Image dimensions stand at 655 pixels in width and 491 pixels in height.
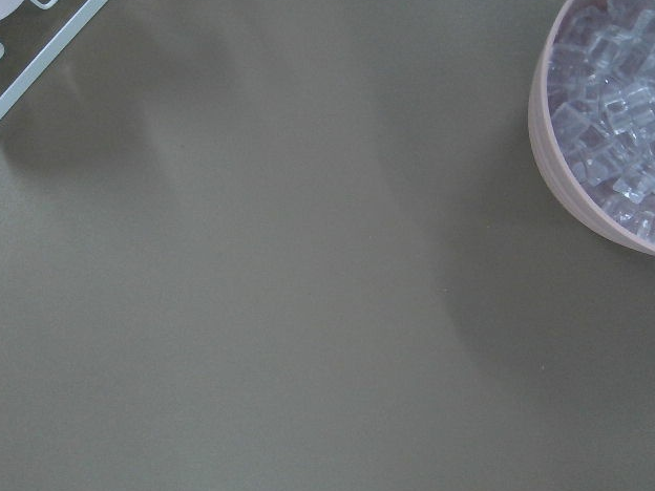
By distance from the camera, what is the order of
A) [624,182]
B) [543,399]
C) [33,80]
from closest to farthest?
[624,182], [543,399], [33,80]

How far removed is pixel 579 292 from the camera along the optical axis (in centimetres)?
36.5

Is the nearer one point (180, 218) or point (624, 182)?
point (624, 182)

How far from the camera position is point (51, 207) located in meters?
0.379

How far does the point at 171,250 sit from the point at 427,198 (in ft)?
0.656

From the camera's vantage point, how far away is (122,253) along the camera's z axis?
0.375m

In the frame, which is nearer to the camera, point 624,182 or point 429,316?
point 624,182

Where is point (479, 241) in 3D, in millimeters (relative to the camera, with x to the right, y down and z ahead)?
(115, -3, 370)

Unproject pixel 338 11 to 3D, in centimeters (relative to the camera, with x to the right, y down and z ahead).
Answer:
(0.9, -18.6, 38.7)

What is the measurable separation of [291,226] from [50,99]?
0.710 feet

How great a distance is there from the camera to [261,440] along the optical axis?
1.185 feet

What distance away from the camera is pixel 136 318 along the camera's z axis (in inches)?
14.59

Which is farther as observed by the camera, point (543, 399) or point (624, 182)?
point (543, 399)

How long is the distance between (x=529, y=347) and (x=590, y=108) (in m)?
0.173

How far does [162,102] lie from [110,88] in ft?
0.140

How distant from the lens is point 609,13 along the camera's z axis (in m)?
0.312

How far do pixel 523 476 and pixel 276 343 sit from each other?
0.673ft

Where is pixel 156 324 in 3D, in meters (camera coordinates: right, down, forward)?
(-0.129, 0.060, 0.370)

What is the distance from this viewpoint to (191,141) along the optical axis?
0.381 meters

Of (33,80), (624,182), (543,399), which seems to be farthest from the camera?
(33,80)

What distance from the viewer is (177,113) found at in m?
0.383

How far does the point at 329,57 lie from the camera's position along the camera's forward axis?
15.13 inches

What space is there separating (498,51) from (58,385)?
1.391 feet
